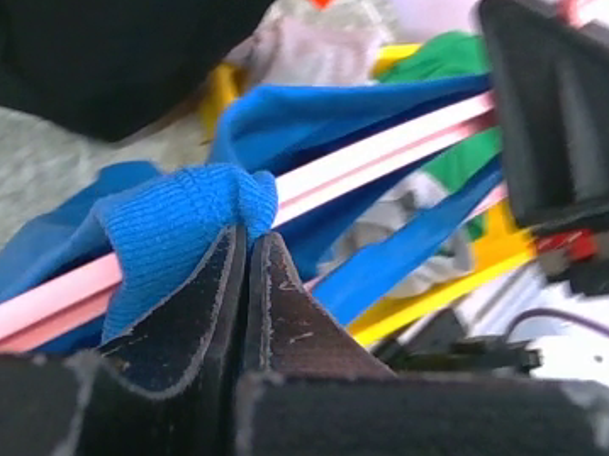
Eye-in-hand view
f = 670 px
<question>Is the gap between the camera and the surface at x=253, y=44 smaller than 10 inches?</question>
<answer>No</answer>
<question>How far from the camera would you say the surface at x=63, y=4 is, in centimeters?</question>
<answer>It's roughly 33.8 centimeters from the lens.</answer>
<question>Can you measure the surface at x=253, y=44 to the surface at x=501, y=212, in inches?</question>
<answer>Straight line: 14.7 inches.</answer>
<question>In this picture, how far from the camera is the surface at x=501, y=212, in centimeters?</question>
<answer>Around 74.5 centimeters.</answer>
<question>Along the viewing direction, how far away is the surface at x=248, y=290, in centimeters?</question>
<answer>11.1 centimeters or so.</answer>
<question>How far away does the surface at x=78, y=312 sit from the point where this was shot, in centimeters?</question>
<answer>14.6 centimeters or so.</answer>
